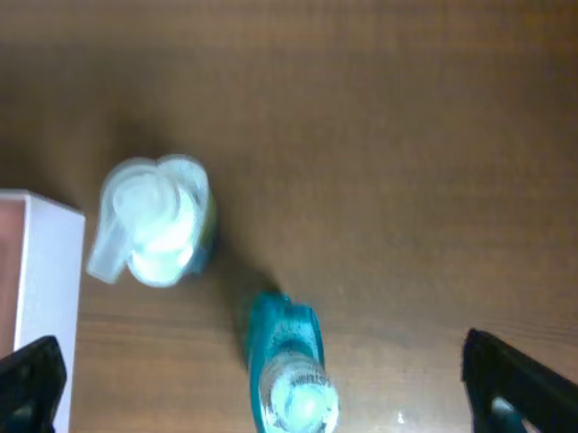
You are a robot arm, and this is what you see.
Query: The gripper should point straight at the mouthwash bottle at pixel 295,408. How far must it move in each in-plane direction?
Result: 1.9 cm right, then 6.5 cm down
Query: What's the distance from my viewpoint to the mouthwash bottle at pixel 295,408?
Result: about 15.7 cm
